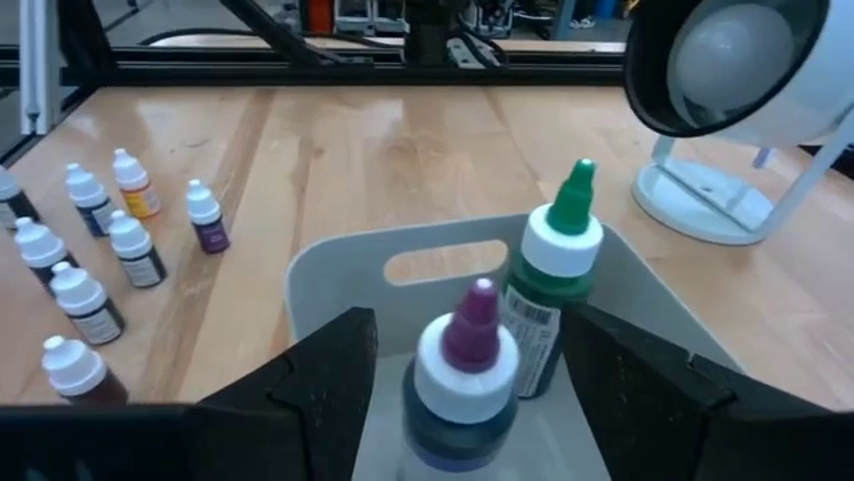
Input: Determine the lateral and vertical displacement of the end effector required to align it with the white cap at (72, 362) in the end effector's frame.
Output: Go 15.4cm left and 5.0cm down.
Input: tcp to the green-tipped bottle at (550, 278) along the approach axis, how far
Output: Something like 4.7cm.
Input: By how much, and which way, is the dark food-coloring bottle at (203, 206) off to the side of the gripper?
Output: 14.6cm left, approximately.
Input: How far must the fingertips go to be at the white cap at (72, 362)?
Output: I'd put it at 16.9cm.
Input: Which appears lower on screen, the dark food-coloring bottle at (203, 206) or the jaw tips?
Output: The jaw tips are lower in the picture.
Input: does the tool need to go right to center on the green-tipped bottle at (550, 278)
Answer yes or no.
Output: Yes
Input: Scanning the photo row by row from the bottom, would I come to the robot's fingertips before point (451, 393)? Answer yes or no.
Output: No.
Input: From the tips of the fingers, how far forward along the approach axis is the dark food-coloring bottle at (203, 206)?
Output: About 15.3cm along the axis.
